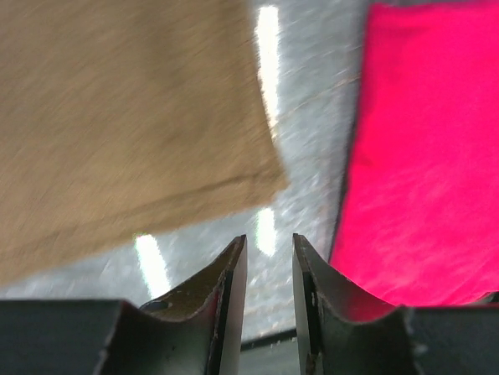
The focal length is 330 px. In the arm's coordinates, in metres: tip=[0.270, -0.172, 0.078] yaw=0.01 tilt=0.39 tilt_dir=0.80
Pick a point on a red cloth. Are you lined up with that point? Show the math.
Red cloth: at (438, 226)
Where the gripper would land: (240, 174)
Error right in the picture ≈ 0.146 m
Error up in the picture ≈ -0.057 m
Picture right, in the arm's axes = (cos(yaw), sin(yaw)) = (cos(0.01), sin(0.01)) = (1.000, 0.010)
Picture up, in the arm's axes = (-sin(yaw), cos(yaw)) = (-0.010, 1.000)
Move = error right × picture right + error up × picture up = 0.146 × (1.000, 0.010) + (-0.057) × (-0.010, 1.000) = (0.147, -0.056) m
New position = tip + move = (0.270, -0.172) + (0.147, -0.056) = (0.417, -0.228) m
Length of the move = √(0.147² + (-0.056)²) = 0.157 m
Lined up (within 0.02 m)? 0.157 ≥ 0.02, so no
